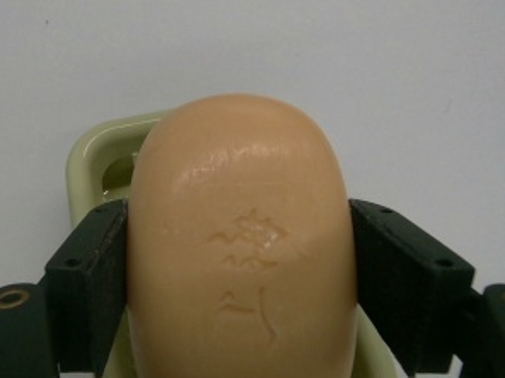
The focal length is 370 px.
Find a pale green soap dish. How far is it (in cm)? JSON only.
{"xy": [99, 166], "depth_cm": 13.5}
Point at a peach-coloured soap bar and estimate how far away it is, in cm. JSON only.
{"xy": [241, 269], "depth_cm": 7.6}
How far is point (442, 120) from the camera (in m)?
0.180
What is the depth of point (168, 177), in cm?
8.2
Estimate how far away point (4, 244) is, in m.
0.149
